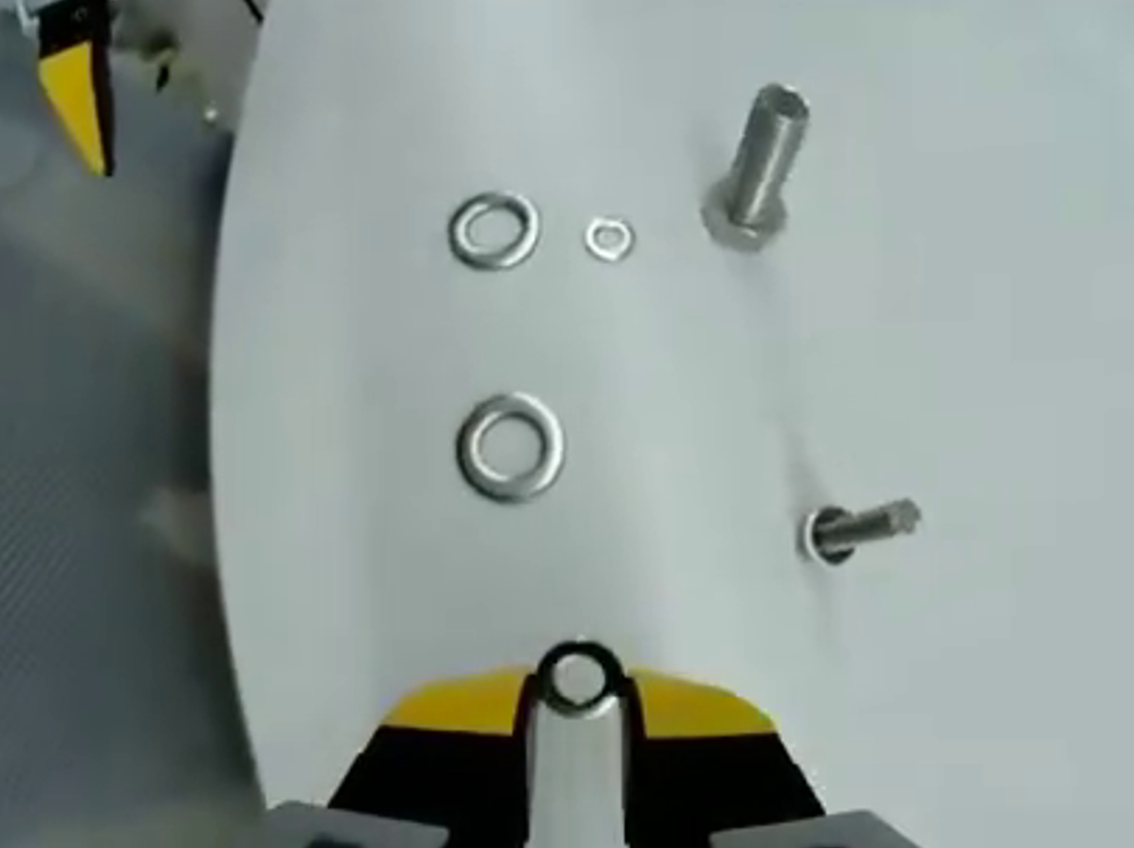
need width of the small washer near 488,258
1.4 inches
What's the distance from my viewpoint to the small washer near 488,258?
8.6 inches
